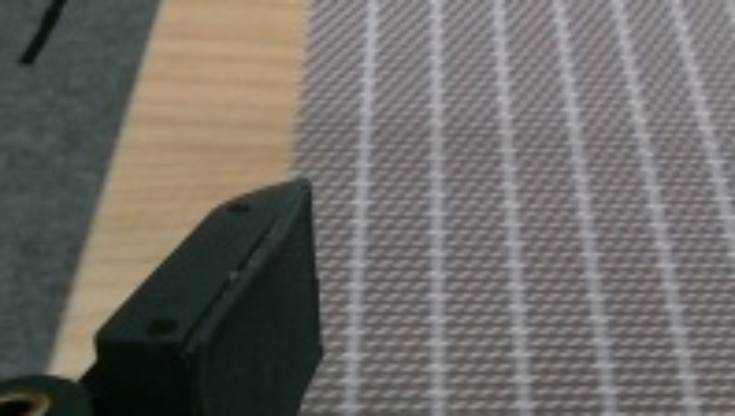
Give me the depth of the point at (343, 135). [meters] 0.148 meters
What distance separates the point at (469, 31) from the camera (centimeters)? 16.0 centimeters
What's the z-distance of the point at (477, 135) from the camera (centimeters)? 14.6 centimeters
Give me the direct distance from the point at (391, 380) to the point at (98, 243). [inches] 2.1 inches
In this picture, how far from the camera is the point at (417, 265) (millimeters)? 132 millimeters
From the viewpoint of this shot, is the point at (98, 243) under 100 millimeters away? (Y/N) N
